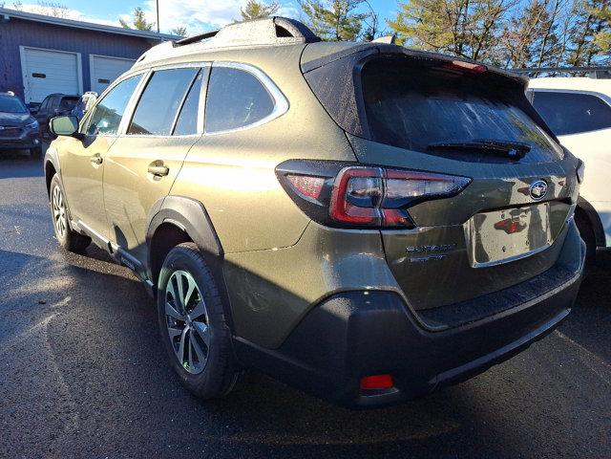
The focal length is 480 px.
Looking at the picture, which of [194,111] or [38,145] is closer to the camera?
[194,111]

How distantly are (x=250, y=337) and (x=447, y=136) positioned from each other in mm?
1185

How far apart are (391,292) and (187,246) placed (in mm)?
1145

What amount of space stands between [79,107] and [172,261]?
15276 millimetres

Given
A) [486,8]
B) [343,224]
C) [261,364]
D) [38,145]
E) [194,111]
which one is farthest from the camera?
[486,8]

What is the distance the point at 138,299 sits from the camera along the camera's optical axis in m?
3.74

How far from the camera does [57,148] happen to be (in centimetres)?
453

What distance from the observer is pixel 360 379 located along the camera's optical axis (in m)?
1.71

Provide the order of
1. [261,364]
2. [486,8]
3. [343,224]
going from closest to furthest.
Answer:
[343,224] → [261,364] → [486,8]

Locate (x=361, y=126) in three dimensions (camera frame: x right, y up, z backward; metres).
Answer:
(0.21, 0.38, -1.79)

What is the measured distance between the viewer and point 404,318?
1.70 m

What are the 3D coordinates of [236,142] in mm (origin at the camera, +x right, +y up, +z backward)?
(-314, 392, -2170)

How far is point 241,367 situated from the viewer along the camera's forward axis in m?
2.22

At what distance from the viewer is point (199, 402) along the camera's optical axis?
246cm

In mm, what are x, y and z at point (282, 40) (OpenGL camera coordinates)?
(-112, 899, -2283)

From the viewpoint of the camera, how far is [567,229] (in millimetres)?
2537

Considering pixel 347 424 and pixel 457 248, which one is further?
pixel 347 424

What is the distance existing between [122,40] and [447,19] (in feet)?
50.8

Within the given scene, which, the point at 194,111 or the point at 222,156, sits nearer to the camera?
the point at 222,156

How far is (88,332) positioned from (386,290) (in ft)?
7.60

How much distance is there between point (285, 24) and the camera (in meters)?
2.35

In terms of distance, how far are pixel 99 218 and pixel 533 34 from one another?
21.9m

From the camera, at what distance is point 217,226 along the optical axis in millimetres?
2127
